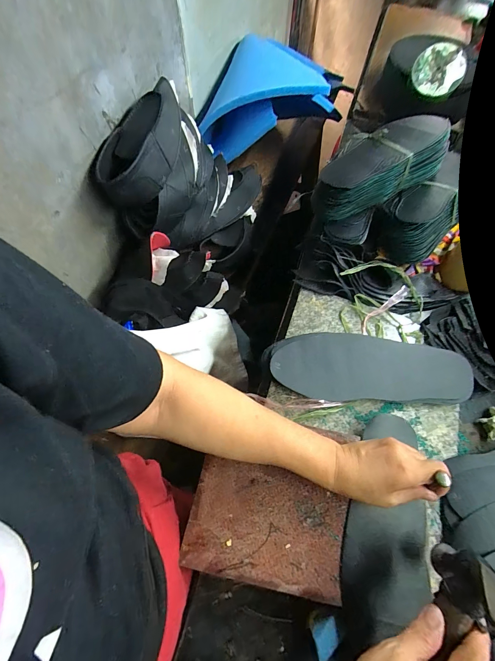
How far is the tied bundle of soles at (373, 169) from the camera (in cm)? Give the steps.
Edges: (312, 199), (450, 130)
Physical size ≈ 27.8 cm
Size in pixels = sqrt((450 - 312)^2 + (199 - 130)^2) = 154 px
Focal length ≈ 300 px
Distance from the camera = focal length * physical size / size in pixels = 300 * 27.8 / 154 = 54.2 cm
